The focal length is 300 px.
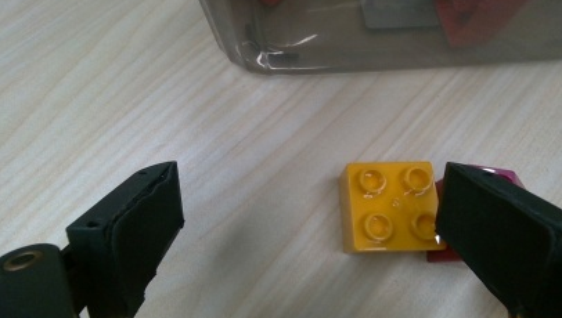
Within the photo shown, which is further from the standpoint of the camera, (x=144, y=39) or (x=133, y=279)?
(x=144, y=39)

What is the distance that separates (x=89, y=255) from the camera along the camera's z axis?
0.061 m

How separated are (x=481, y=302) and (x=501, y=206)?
6.7cm

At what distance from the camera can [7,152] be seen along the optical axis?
136mm

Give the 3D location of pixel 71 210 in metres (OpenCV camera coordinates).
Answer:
(-0.089, 0.022, 0.126)

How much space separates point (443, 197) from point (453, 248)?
15 mm

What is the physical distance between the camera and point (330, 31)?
0.503 feet

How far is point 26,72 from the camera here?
15.0 centimetres

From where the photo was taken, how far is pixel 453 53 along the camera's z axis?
14.6 centimetres

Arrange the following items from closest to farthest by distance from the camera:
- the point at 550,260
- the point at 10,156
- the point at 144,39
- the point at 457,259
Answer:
the point at 550,260
the point at 457,259
the point at 10,156
the point at 144,39

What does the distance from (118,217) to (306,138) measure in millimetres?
88

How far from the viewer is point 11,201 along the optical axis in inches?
5.04

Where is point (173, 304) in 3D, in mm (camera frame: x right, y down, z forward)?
(-41, 56, 113)

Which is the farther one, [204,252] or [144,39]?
[144,39]

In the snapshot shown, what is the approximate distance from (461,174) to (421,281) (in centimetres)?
5.6

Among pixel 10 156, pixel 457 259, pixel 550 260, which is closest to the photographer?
pixel 550 260

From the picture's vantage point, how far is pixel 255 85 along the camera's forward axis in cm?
14.6

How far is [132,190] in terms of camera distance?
7.5 cm

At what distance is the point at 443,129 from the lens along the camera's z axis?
0.447 feet

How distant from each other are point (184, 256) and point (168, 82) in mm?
83

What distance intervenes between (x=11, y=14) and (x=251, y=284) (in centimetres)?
19.1

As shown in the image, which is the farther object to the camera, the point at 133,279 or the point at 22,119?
the point at 22,119

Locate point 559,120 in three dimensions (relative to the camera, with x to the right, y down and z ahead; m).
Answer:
(0.128, -0.018, 0.137)
